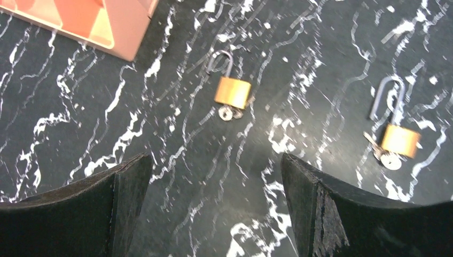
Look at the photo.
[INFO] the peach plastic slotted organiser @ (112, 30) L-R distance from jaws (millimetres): left 120
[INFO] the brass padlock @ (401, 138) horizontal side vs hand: right
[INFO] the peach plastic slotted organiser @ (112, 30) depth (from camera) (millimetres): 261
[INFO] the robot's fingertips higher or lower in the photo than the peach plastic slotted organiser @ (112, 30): lower
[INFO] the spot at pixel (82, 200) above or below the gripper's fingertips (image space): below
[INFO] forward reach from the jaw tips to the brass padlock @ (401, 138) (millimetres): 59
